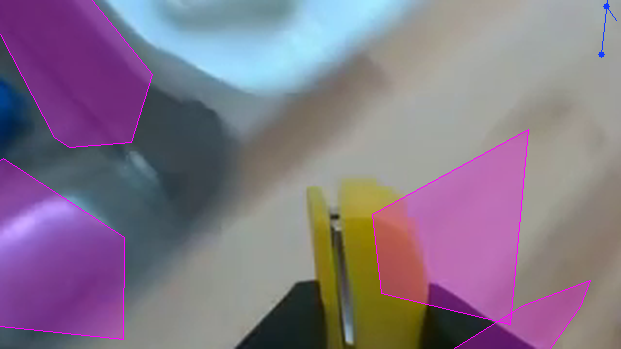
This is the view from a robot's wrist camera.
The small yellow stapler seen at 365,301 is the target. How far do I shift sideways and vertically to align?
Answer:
Left by 3 mm, up by 10 mm.
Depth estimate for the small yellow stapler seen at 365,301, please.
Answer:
About 92 mm.
